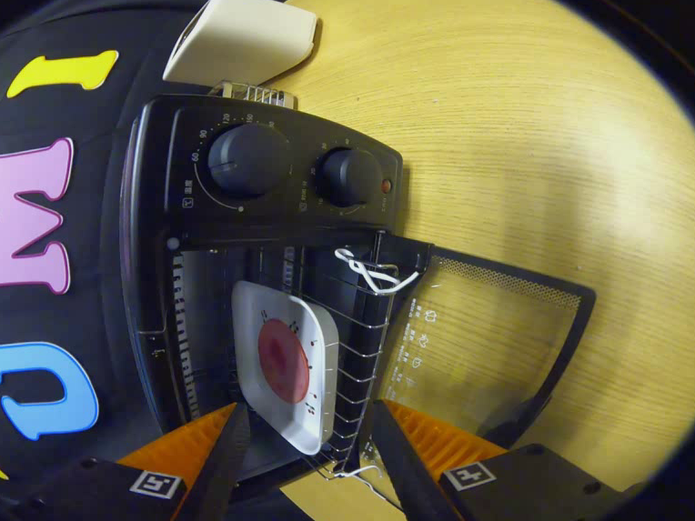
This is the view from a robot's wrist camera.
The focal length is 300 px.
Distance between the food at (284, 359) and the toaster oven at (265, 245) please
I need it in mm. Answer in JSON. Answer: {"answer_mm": 136}
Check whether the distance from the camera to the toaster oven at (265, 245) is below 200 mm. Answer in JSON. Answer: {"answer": true}
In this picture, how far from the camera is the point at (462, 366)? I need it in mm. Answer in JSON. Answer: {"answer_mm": 207}
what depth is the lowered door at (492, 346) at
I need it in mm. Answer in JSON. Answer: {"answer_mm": 192}
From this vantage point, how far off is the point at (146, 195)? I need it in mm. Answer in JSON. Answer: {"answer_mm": 97}
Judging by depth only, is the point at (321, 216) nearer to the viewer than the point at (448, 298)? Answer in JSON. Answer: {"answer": true}
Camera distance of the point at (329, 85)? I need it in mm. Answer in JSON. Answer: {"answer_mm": 287}
